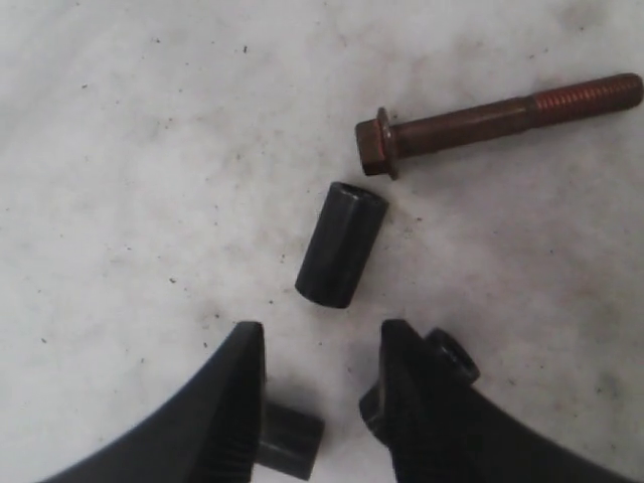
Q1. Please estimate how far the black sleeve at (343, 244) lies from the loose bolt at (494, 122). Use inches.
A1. I get 2.0 inches.

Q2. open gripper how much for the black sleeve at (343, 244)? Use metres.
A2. 0.017 metres, roughly.

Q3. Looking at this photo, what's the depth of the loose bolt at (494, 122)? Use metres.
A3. I'd estimate 0.130 metres.

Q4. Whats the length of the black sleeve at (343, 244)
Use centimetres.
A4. Maybe 3.5 centimetres.

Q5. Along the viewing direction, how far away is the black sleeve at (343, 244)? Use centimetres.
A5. Close to 13.6 centimetres.

